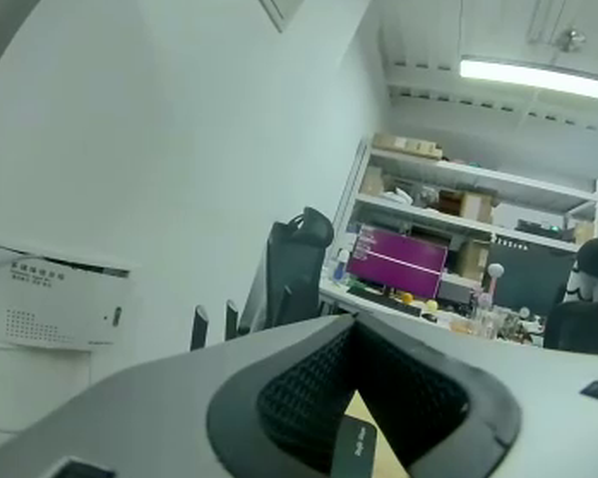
Guess how far the spot at (439, 196) is from the lens. (Unit: m) Round it. Leave out the unit. 2.3
Can you tell how much farther the camera is from the spot at (514, 55) than from the spot at (136, 122), in m? Round it. Leave out the unit. 0.8
From the camera's point of view, is the spot at (372, 146) more than 4 meters away? Write 1 for yes and 0 for no. 0
depth from camera for the spot at (597, 245)
(Unit: m) Round it. Leave out the unit. 0.5
